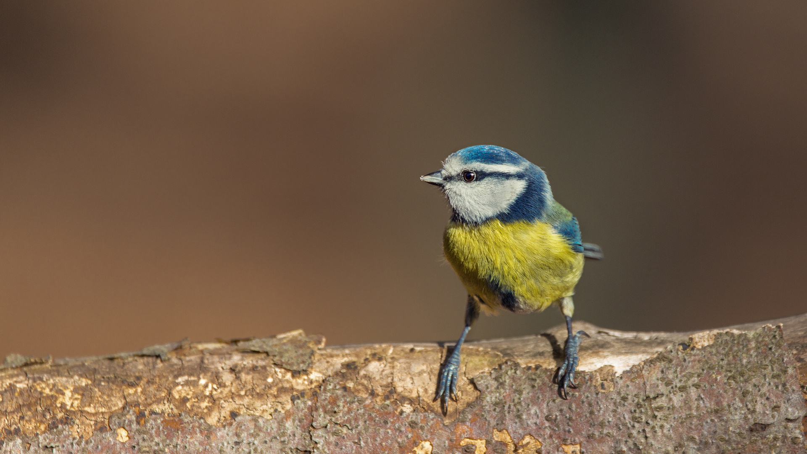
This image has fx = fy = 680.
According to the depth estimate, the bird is 18.6 centimeters from the camera.
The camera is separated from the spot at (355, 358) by 17.5 centimeters.
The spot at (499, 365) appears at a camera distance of 17.2 centimeters.
